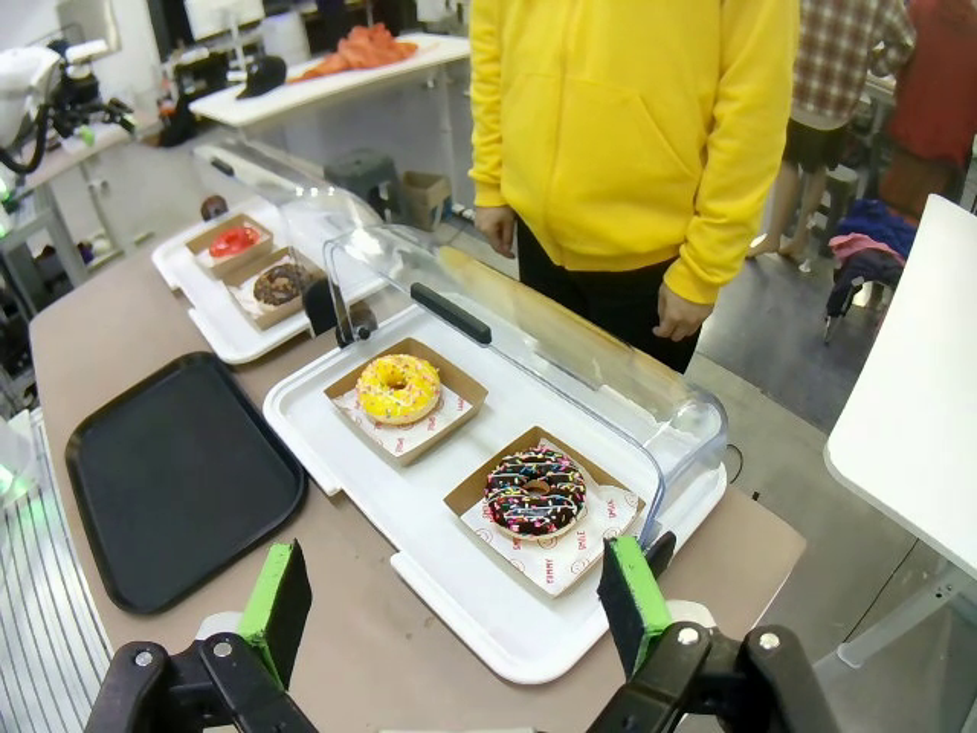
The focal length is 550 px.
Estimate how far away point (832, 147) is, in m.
1.757
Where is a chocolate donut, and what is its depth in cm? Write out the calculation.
Pixel: (535, 489)
Endpoints: (489, 507), (582, 478)
Apparent size = √((582 - 489)² + (507 - 478)²) = 97 px
True size ≈ 9.0 cm
Distance = focal length · true size / apparent size = 550 · 9.0 / 97 = 51.0 cm
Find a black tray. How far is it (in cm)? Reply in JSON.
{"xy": [185, 480], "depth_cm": 56.5}
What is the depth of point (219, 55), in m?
3.530
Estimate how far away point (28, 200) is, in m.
1.234
